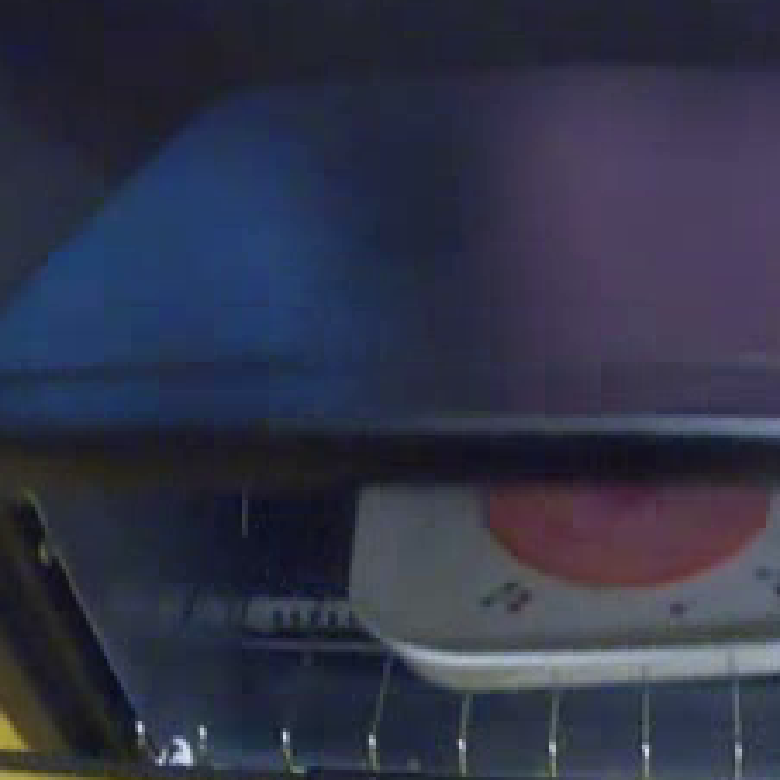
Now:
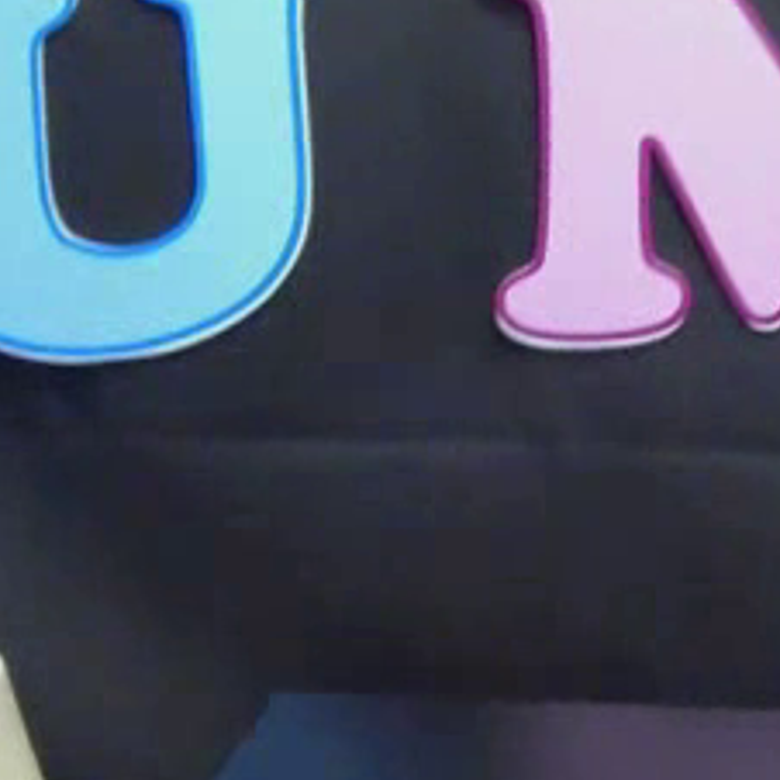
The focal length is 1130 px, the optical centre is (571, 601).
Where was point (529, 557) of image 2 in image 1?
[511, 41]
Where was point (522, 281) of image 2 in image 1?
out of view
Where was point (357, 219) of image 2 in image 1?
out of view
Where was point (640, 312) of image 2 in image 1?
out of view
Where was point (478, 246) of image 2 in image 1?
out of view
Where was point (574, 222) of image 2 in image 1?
out of view
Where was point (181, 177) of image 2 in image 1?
out of view
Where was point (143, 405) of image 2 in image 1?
out of view
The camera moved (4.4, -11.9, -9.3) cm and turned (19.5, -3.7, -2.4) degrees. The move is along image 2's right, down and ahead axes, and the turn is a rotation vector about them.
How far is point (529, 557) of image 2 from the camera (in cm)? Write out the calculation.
Match in image 1: (511, 41)
Lens distortion: too large to triangulate
Estimated depth ~ 74.5 cm
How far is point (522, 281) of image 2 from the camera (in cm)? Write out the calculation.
Match in image 1: out of view, so can't triangulate
Estimated depth ~ 66.9 cm
